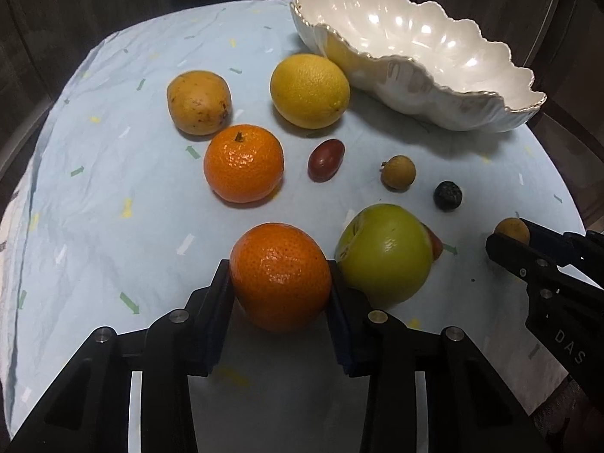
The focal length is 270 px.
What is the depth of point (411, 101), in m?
0.16
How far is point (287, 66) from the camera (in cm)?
16.6
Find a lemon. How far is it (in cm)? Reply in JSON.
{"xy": [310, 90], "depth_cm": 15.9}
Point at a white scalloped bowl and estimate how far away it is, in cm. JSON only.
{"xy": [430, 65], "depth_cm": 25.5}
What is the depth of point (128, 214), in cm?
15.0
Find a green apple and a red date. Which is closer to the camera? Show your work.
Green apple: at (384, 246), depth ~ 10.0 cm
Red date: at (325, 160), depth ~ 16.1 cm
Depths: 10.0 < 16.1
Closer to the camera: green apple
